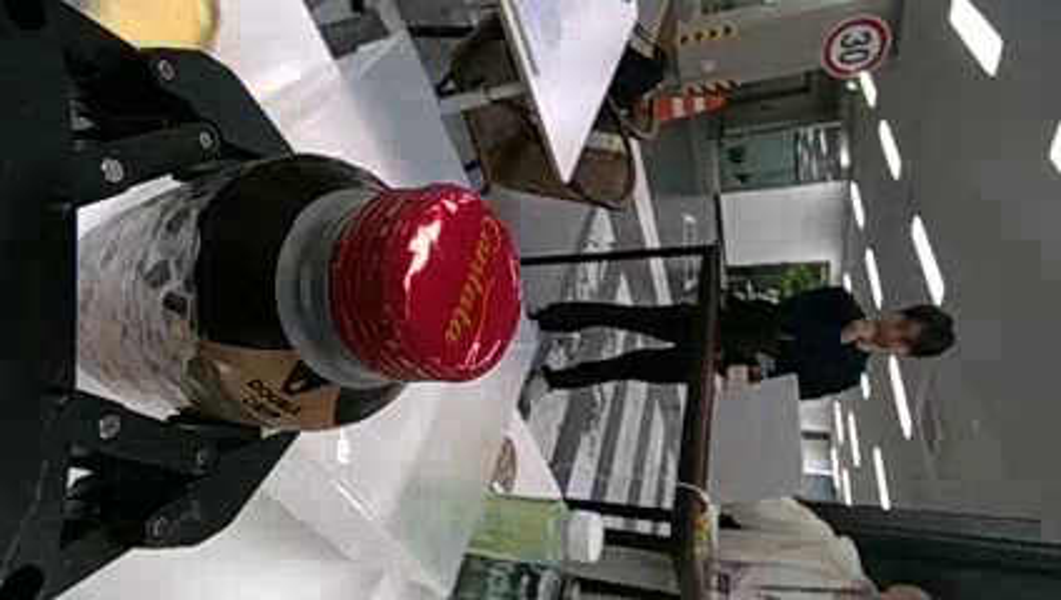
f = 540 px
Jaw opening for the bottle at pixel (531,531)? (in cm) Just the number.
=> 5.2
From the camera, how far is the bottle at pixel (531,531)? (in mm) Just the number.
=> 453
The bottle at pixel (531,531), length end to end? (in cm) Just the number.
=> 10.5
